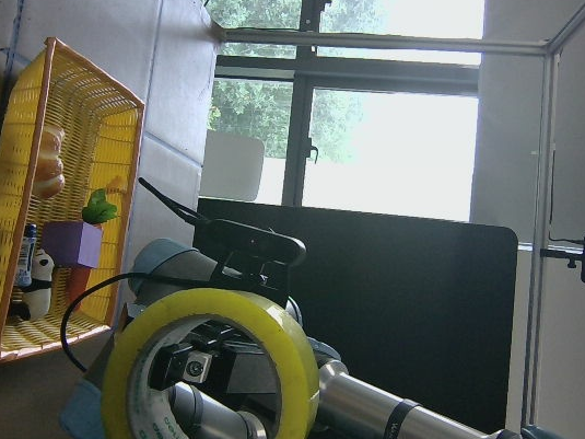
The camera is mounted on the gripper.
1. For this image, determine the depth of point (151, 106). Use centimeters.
107.6
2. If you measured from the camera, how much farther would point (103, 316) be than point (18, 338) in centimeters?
19.1
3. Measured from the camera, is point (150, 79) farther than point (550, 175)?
Nope
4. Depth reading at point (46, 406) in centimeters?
80.9
